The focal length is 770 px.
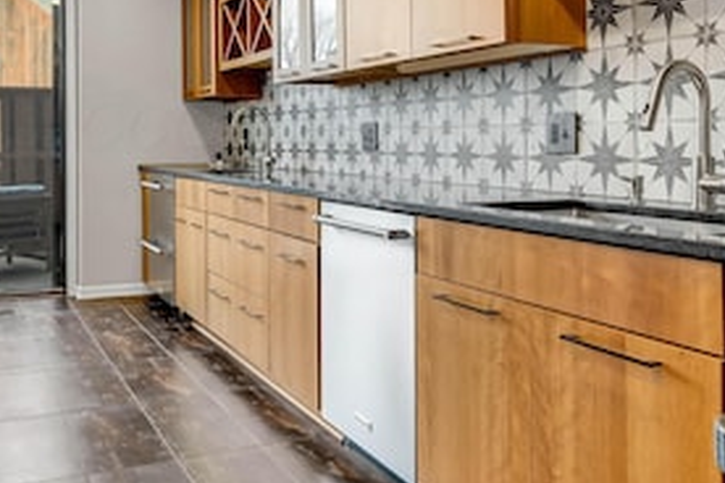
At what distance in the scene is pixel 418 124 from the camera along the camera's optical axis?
326 cm

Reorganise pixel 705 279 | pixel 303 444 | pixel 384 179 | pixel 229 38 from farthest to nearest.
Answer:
pixel 229 38 → pixel 384 179 → pixel 303 444 → pixel 705 279

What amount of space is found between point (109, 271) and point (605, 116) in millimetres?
3705

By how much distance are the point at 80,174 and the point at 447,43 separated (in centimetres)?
328

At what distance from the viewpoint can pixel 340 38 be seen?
3.16m

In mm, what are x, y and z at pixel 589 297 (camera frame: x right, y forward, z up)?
(474, 1779, -108)

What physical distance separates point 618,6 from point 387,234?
3.21 feet

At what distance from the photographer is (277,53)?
12.3 feet

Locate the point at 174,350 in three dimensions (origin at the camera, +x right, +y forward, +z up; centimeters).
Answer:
(-98, 399, -55)

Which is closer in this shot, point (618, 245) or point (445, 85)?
point (618, 245)

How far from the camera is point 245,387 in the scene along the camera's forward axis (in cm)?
349

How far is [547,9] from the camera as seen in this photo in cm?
240

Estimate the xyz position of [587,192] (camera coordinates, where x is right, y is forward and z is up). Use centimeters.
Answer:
(68, 252, 17)

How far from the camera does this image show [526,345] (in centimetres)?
197

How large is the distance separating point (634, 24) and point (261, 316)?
191 cm

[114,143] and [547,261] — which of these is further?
[114,143]

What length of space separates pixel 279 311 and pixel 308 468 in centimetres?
72

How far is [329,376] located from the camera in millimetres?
2881

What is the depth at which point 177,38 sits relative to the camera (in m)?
5.18

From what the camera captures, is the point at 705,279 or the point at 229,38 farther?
the point at 229,38

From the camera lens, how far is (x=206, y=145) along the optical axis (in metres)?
5.41

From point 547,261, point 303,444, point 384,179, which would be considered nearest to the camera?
point 547,261

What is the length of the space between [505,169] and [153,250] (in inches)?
113
